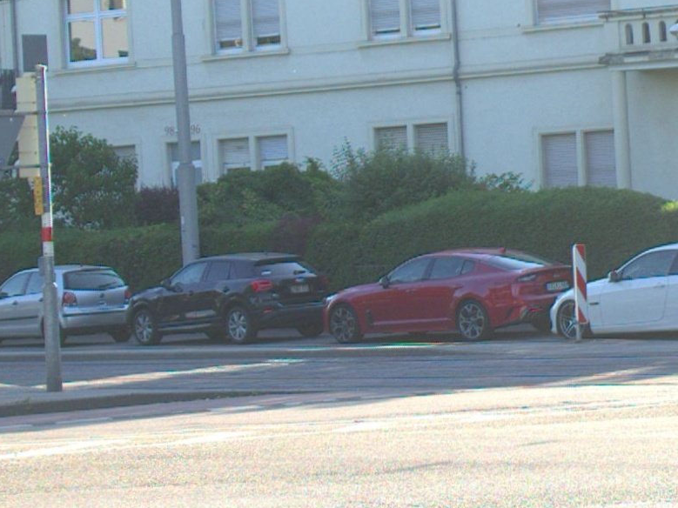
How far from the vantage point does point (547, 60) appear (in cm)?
6843

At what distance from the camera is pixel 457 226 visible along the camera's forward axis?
169 feet

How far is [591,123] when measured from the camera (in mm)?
67918

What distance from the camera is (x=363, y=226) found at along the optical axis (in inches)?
2121

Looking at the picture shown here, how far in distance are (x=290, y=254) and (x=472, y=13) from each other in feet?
63.4

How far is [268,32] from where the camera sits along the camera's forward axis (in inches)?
2855

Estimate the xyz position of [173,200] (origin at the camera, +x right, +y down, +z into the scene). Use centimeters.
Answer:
(-376, -121, 6813)

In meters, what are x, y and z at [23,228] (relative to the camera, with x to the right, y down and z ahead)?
(-6.61, -0.53, 62.66)

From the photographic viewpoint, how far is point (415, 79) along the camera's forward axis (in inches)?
2766

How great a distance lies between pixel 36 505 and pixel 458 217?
1410 inches

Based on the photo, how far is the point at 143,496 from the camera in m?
16.2

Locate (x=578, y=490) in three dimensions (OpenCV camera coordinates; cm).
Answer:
(125, 122, 1551)

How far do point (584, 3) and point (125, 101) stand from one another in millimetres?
12860

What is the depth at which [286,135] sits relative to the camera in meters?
72.4

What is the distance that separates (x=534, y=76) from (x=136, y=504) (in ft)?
176

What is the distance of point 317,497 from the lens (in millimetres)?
15630

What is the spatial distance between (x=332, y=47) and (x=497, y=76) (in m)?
4.62

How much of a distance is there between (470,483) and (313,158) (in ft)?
184
